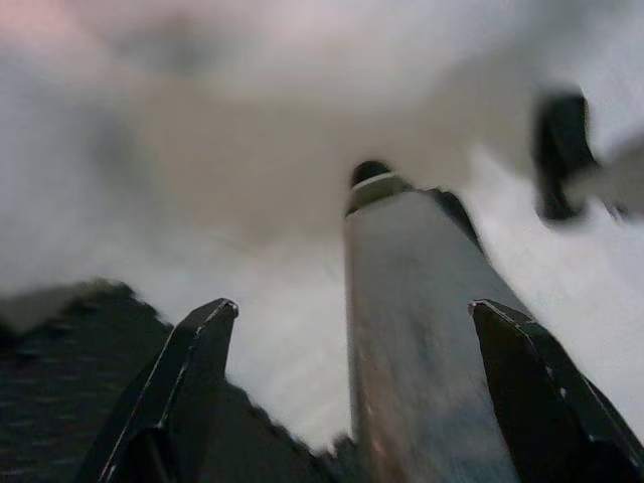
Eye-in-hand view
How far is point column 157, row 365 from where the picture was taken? Point column 157, row 365 sits about 77 millimeters away.
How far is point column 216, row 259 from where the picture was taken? Point column 216, row 259 sits about 578 millimeters away.
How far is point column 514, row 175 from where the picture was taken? Point column 514, row 175 sits about 572 millimeters away.
